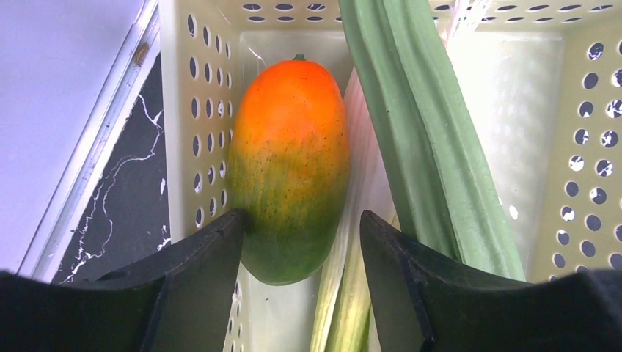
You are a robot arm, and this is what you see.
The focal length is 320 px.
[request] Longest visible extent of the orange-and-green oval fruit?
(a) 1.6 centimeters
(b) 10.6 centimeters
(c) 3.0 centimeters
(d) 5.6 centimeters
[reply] b
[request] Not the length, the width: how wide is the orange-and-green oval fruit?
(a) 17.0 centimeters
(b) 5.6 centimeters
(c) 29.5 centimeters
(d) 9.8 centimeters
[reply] b
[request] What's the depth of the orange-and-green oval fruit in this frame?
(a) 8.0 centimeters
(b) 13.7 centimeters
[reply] b
